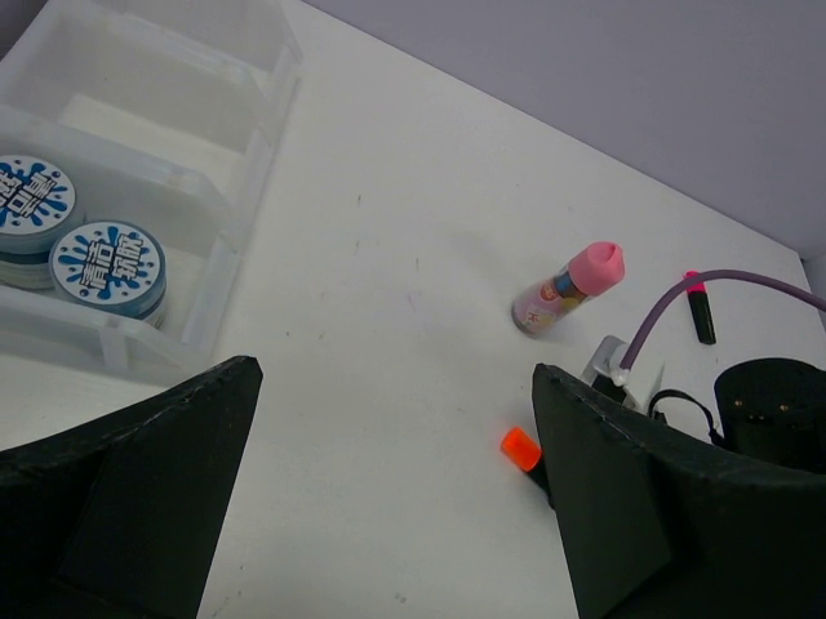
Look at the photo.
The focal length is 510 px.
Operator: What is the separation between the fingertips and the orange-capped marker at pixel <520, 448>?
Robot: 34 cm
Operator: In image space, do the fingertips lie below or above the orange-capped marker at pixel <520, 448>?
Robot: above
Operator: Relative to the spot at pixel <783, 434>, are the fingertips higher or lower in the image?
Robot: higher
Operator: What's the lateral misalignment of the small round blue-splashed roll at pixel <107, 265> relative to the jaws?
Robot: 19 cm left
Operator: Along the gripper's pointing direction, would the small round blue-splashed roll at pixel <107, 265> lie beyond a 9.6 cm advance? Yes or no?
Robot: yes
